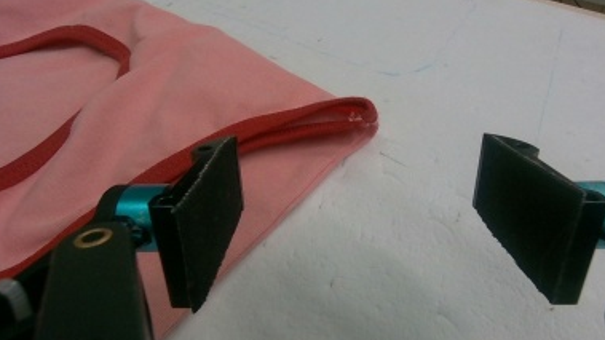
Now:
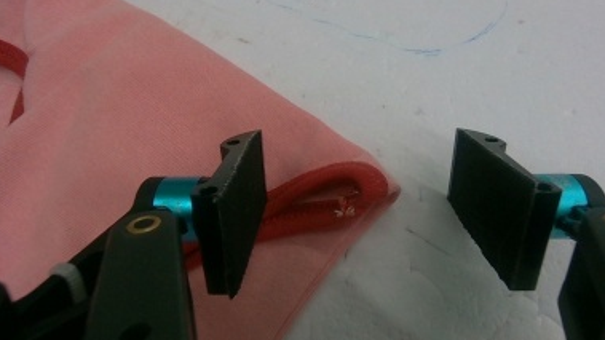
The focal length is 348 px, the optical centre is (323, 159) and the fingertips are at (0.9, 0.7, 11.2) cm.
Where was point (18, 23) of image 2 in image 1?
[125, 25]
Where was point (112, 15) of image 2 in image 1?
[194, 26]
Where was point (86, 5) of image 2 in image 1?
[177, 21]
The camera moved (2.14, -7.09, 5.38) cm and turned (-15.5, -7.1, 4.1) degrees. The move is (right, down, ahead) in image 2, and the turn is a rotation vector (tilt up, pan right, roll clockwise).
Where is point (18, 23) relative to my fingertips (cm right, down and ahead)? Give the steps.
In image 1: (125, 25)
Lens distortion: small
Corrected for the turn = (125, 25) rotated by (15.5, 7.1, -4.1) degrees = (142, -69)
Shift in x = 142 - 18 = 124 px
Pixels from centre = 142 - 323 = -181 px
Depth = (focal length * move right - pixels from centre * move ahead) / shift = (348 * 2.14 - (-181) * 5.38) / 124 = (744.72 - (-973.78)) / 124 = 1718.5 / 124 = 13.9 cm
Right of the camera = (x - centre x) * depth / focal length = (18 - 323) * 13.9 / 348 = -12.2 cm
Down from the camera = (y - centre y) * depth / focal length = (23 - 159) * 13.9 / 348 = -5.4 cm
From the fingertips = (right, down, depth) - fingertips = (-12.2, -5.4, 13.9) - (0.9, 0.7, 11.2) = (-13.1, -6.1, 2.7) cm
Would closing now pinch that exact spot? no
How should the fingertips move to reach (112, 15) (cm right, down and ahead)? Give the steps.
In image 1: (194, 26)
Lens distortion: small
Corrected for the turn = (194, 26) rotated by (15.5, 7.1, -4.1) degrees = (212, -79)
Shift in x = 212 - 112 = 100 px
Pixels from centre = 212 - 323 = -111 px
Depth = (focal length * move right - pixels from centre * move ahead) / shift = (348 * 2.14 - (-111) * 5.38) / 100 = (744.72 - (-597.18)) / 100 = 1341.9 / 100 = 13.4 cm
Right of the camera = (x - centre x) * depth / focal length = (112 - 323) * 13.4 / 348 = -8.1 cm
Down from the camera = (y - centre y) * depth / focal length = (15 - 159) * 13.4 / 348 = -5.5 cm
From the fingertips = (right, down, depth) - fingertips = (-8.1, -5.5, 13.4) - (0.9, 0.7, 11.2) = (-9.0, -6.2, 2.2) cm
Would closing now pinch that exact spot? no
